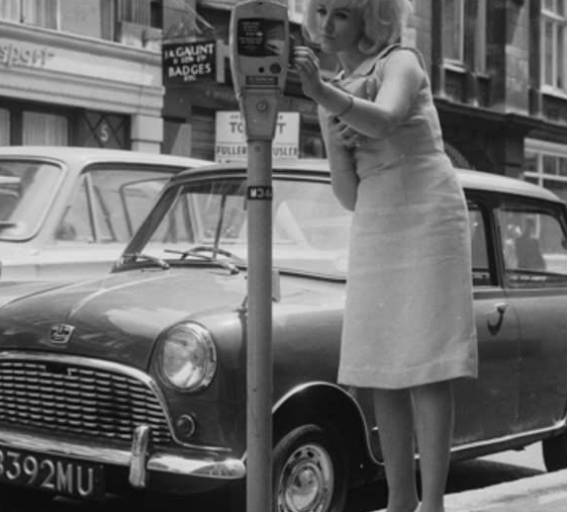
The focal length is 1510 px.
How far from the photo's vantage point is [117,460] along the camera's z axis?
5457 mm

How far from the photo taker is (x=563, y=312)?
7.56m

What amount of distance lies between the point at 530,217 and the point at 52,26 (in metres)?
12.6

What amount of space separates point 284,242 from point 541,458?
295cm

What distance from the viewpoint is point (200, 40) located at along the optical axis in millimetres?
20168

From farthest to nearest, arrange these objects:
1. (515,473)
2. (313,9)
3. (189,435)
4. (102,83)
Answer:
(102,83), (515,473), (189,435), (313,9)

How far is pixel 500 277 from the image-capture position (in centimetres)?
716

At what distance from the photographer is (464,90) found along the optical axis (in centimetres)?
2970

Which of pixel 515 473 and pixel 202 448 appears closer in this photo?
pixel 202 448

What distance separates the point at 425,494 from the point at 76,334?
5.67ft

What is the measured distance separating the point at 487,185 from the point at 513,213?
0.24 m

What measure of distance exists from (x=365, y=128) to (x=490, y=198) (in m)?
3.02

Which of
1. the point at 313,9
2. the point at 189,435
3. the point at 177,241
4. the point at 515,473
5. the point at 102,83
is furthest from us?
the point at 102,83

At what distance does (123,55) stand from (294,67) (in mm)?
16164

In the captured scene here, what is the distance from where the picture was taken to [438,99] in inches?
1109

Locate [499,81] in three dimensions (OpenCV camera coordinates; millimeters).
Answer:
(4404, -3564, 30595)

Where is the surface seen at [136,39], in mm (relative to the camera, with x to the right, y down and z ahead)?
(-1985, -2923, 20228)

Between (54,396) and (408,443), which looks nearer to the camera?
(408,443)

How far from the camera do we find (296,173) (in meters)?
6.71

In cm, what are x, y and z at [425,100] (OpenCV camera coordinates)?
(44, -48, 462)

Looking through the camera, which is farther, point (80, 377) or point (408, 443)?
point (80, 377)

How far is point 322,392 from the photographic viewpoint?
19.1ft

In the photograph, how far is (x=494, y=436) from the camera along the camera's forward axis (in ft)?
22.6
